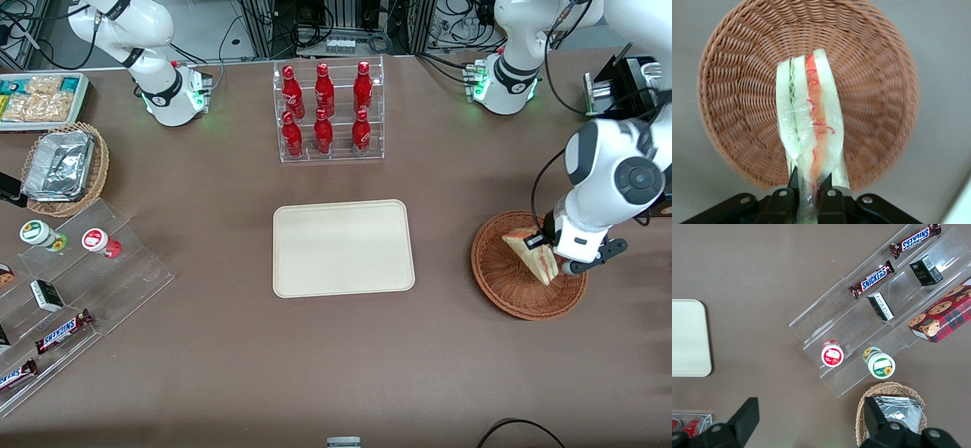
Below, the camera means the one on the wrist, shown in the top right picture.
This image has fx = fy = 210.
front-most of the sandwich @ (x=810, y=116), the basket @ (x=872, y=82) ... sandwich
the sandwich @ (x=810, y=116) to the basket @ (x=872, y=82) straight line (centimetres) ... 17.5
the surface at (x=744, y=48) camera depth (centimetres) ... 30.4
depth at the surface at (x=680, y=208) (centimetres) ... 41.1
